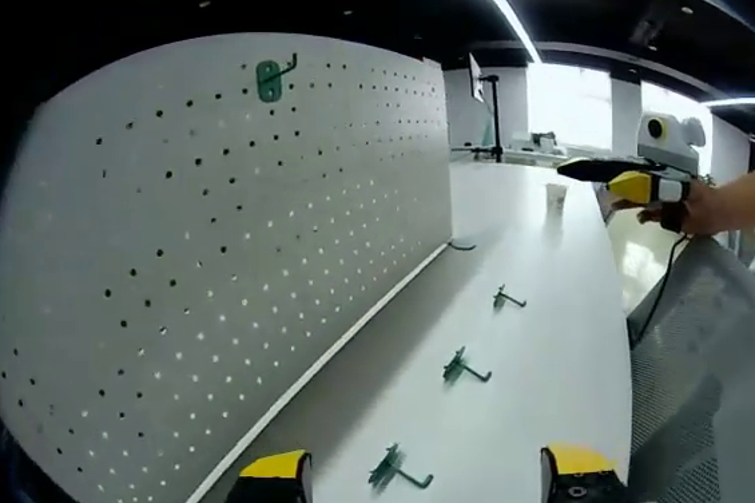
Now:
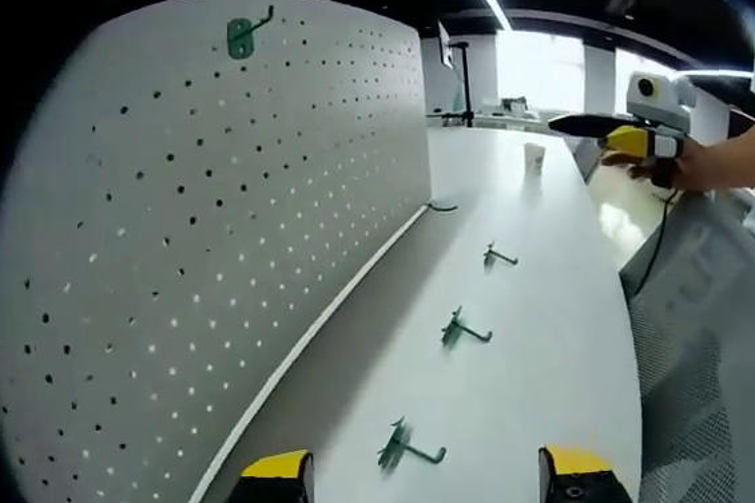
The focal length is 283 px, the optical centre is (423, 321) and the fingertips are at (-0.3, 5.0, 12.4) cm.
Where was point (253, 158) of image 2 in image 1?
[278, 195]
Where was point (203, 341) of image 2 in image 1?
[225, 355]
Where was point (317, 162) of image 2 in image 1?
[339, 201]
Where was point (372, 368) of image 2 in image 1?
[376, 397]
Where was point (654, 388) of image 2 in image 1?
[648, 438]
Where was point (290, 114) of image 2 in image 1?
[315, 155]
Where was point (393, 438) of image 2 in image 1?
[385, 460]
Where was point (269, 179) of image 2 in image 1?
[294, 217]
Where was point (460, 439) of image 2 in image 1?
[449, 468]
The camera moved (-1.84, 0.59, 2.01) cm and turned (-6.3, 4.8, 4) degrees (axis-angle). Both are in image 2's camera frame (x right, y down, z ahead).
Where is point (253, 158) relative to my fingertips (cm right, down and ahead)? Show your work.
Same point in image 1: (278, 195)
Lens distortion: too large to triangulate
Depth by eye ≈ 16.9 cm
Right of the camera ≈ -13.7 cm
Down from the camera ≈ -13.0 cm
Offset = (right, down, depth) - fingertips = (-13.7, -13.0, 16.9) - (-0.3, 5.0, 12.4) = (-13.4, -18.0, 4.5) cm
Would closing now pinch that exact spot? no
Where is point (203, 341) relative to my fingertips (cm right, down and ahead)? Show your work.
Same point in image 1: (225, 355)
Lens distortion: too large to triangulate
Depth by eye ≈ 17.1 cm
Right of the camera ≈ -17.1 cm
Down from the camera ≈ 1.6 cm
Offset = (right, down, depth) - fingertips = (-17.1, 1.6, 17.1) - (-0.3, 5.0, 12.4) = (-16.8, -3.4, 4.7) cm
Would closing now pinch that exact spot? no
